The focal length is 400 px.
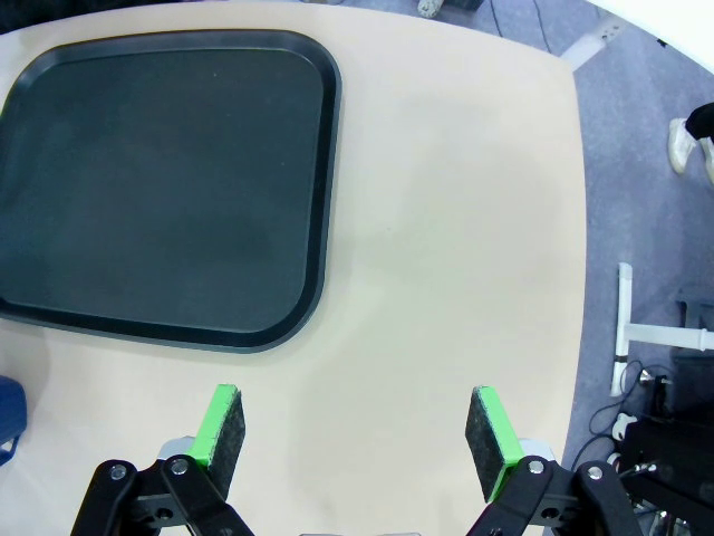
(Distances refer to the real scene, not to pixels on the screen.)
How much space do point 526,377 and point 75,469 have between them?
1.373ft

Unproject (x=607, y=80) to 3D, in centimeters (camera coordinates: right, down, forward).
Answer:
(104.9, -83.1, 132.2)

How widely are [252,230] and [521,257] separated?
0.224m

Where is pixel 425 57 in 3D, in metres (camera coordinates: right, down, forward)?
(0.062, -0.202, 0.328)

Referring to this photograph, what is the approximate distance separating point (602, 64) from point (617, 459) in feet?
5.303

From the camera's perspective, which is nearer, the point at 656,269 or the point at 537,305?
the point at 537,305

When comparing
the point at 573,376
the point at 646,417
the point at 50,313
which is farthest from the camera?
the point at 646,417

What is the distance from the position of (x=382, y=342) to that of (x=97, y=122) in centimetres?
31.5

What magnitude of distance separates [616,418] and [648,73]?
1552mm

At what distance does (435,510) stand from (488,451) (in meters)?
0.258

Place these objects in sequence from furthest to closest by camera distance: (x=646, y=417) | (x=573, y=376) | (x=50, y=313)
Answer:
1. (x=646, y=417)
2. (x=573, y=376)
3. (x=50, y=313)

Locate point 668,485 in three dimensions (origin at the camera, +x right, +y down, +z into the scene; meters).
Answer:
(1.056, 0.700, 0.940)

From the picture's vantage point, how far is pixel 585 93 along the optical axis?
4.266ft

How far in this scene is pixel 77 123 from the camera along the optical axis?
28.6cm

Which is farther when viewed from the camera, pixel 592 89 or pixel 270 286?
pixel 592 89

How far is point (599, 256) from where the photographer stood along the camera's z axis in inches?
50.27

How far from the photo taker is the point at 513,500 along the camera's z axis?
78 mm

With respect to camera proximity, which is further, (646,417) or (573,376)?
(646,417)

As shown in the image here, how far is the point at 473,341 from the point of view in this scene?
0.321 metres

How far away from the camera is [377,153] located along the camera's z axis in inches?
12.54

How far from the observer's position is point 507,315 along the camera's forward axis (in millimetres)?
325

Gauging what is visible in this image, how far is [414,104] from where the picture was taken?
32.4 cm

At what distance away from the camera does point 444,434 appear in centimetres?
31.5
